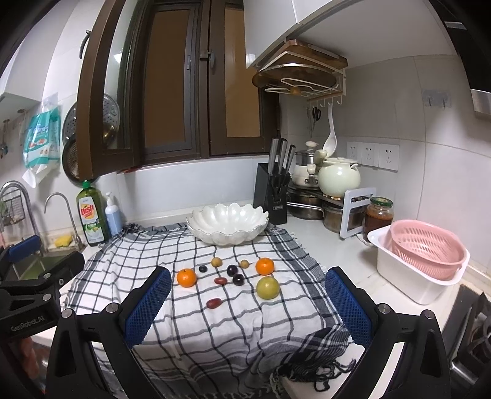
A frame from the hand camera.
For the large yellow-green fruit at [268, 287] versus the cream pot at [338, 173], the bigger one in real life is the cream pot.
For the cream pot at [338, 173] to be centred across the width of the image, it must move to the left.
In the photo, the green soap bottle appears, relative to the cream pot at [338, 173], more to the left.
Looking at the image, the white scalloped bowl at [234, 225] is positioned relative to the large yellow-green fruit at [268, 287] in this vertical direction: up.
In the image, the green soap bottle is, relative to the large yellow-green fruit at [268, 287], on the left.
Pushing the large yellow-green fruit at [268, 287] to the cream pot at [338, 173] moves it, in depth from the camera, farther
